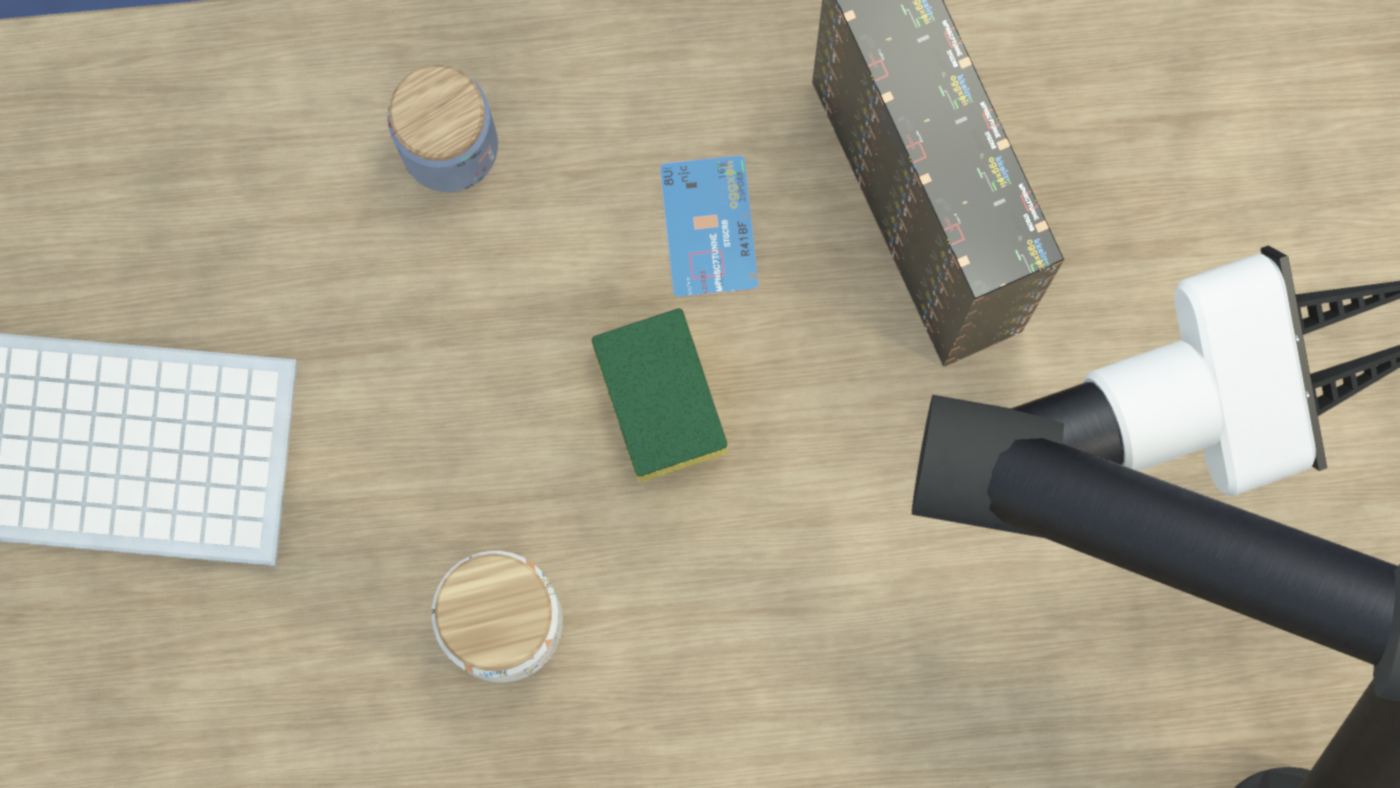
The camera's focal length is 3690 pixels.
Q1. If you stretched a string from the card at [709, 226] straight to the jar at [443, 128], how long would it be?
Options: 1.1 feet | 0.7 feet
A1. 0.7 feet

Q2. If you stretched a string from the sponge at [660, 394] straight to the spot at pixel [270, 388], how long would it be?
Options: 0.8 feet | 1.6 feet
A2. 0.8 feet

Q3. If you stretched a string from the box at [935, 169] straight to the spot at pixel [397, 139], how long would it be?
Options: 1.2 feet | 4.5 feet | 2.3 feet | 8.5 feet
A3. 1.2 feet

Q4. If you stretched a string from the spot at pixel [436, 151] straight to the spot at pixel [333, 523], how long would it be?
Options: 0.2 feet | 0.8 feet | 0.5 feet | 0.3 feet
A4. 0.8 feet

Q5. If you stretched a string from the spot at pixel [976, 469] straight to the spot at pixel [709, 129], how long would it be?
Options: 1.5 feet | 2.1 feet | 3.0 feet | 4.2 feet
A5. 1.5 feet

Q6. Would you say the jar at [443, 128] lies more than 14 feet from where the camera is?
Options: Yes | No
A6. No

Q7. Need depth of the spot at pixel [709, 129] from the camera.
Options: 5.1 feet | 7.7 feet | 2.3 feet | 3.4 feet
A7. 7.7 feet

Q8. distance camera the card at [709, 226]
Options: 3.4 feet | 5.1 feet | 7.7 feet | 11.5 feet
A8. 7.7 feet

